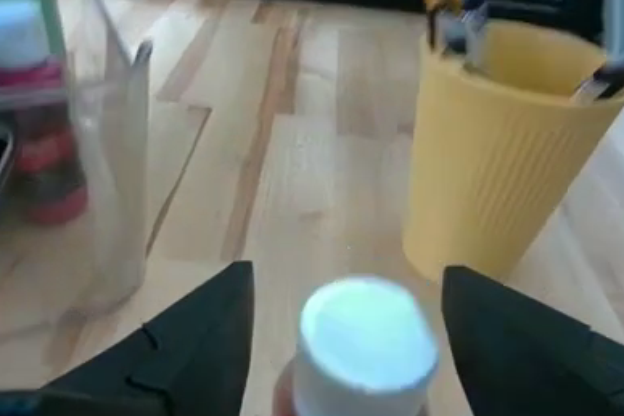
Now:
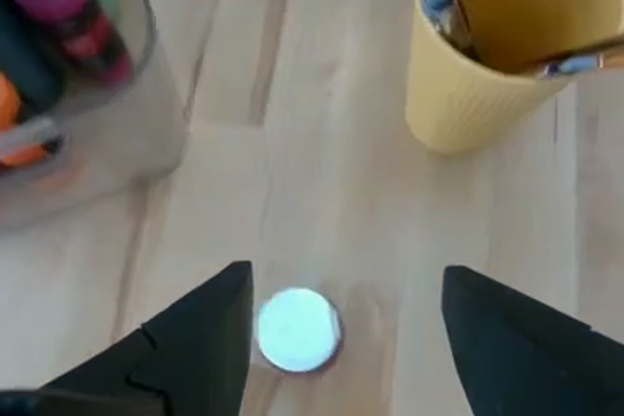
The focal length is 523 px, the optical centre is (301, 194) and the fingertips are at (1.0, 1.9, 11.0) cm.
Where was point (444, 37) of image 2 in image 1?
[471, 71]
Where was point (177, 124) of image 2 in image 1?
[137, 255]
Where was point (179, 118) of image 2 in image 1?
[140, 250]
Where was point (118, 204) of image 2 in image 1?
[32, 345]
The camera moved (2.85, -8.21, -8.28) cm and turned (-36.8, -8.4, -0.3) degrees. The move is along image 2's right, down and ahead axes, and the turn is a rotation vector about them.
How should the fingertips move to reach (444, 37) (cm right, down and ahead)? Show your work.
Match in image 1: (471, 71)
Lens distortion: small
Without the rotation = (471, 71) rotated by (36.8, 8.4, 0.3) degrees = (689, -469)
Disparity in y = -469 - 37 = -506 px
Pixels from centre = -469 - 194 = -663 px
Depth = (focal length × move down - pixels from centre × move ahead) / disparity = (523 × (-8.21) - (-663) × (-8.28)) / (-506) = (-4293.83 - 5489.64) / (-506) = -9783.47 / (-506) = 19.3 cm
Right of the camera = (x - centre x) × depth / focal length = (444 - 301) × 19.3 / 523 = 5.3 cm
Down from the camera = (y - centre y) × depth / focal length = (37 - 194) × 19.3 / 523 = -5.8 cm
From the fingertips = (right, down, depth) - fingertips = (5.3, -5.8, 19.3) - (1.0, 1.9, 11.0) = (4.3, -7.7, 8.3) cm
Is that point where the fingertips would close? no
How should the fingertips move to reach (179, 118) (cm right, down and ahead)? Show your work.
Match in image 1: (140, 250)
Lens distortion: small
Without the rotation = (140, 250) rotated by (36.8, 8.4, 0.3) degrees = (206, -113)
Disparity in y = -113 - 118 = -231 px
Pixels from centre = -113 - 194 = -307 px
Depth = (focal length × move down - pixels from centre × move ahead) / disparity = (523 × (-8.21) - (-307) × (-8.28)) / (-231) = (-4293.83 - 2541.96) / (-231) = -6835.79 / (-231) = 29.6 cm
Right of the camera = (x - centre x) × depth / focal length = (179 - 301) × 29.6 / 523 = -6.9 cm
Down from the camera = (y - centre y) × depth / focal length = (118 - 194) × 29.6 / 523 = -4.3 cm
From the fingertips = (right, down, depth) - fingertips = (-6.9, -4.3, 29.6) - (1.0, 1.9, 11.0) = (-7.9, -6.2, 18.6) cm
Is that point where the fingertips would close? no
